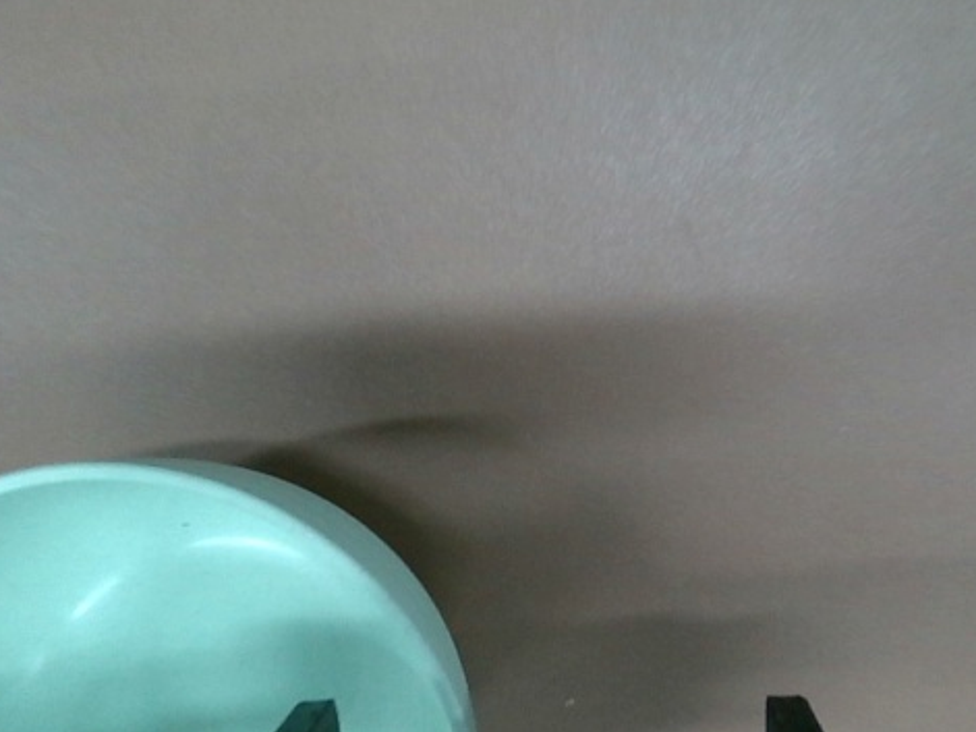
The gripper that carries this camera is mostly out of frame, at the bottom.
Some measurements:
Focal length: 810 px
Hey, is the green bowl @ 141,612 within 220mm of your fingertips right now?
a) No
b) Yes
b
